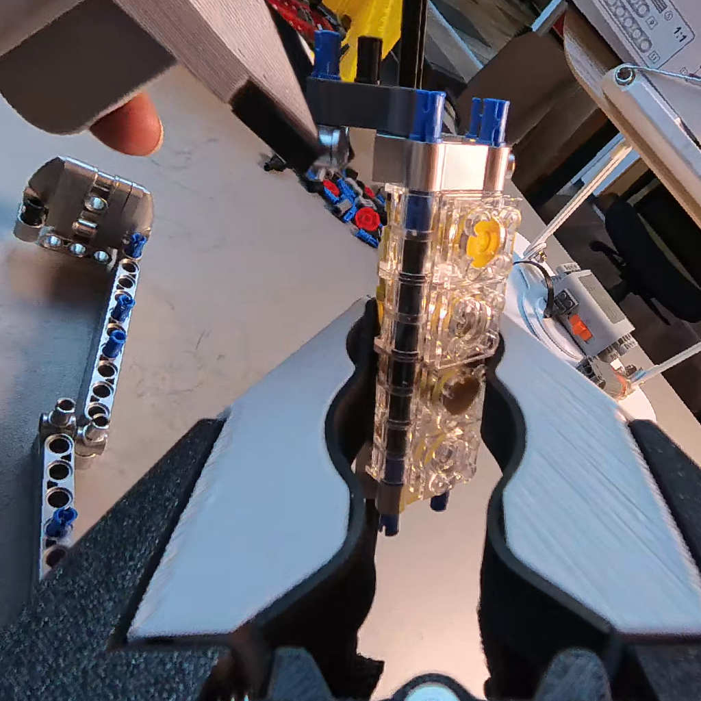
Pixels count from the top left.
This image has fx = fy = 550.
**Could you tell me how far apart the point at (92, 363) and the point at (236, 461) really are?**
around 0.123 m

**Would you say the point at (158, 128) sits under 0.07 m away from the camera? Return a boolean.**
false

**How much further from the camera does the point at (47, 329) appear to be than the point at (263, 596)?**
around 0.138 m

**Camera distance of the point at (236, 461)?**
around 0.090 m

